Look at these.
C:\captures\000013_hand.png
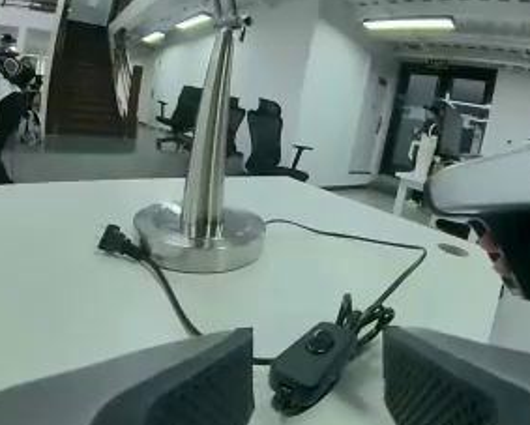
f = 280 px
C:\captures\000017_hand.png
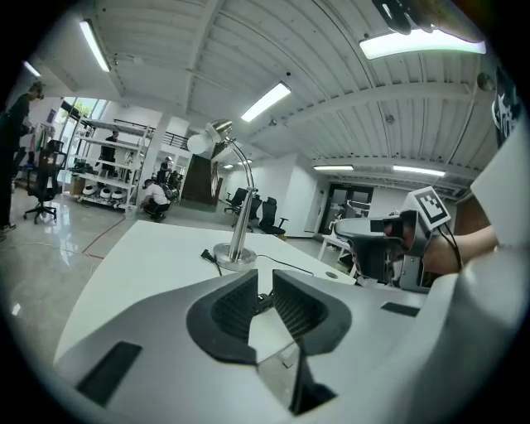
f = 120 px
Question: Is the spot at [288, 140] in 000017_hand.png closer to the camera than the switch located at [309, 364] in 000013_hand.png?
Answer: No

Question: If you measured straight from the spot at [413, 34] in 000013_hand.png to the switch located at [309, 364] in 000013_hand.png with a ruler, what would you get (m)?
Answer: 4.7

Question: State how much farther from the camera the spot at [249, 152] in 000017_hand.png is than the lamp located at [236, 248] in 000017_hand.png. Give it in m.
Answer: 4.2

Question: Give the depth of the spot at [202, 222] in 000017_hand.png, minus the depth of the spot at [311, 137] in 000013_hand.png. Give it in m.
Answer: -0.6

